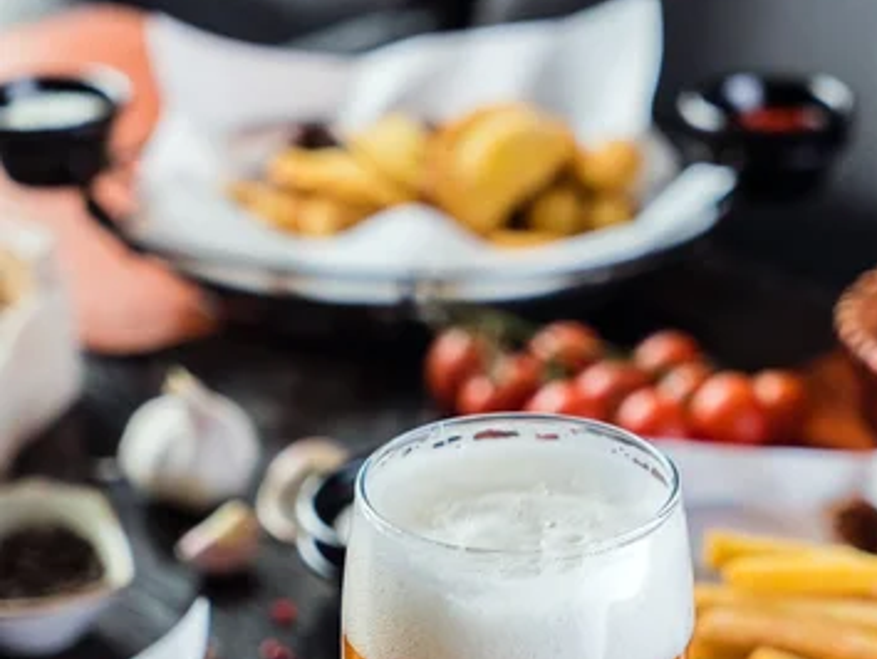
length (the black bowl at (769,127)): 0.06 m
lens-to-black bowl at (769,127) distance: 1.17 m
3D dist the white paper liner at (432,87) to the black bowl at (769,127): 0.21 m
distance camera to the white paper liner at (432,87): 1.33 m
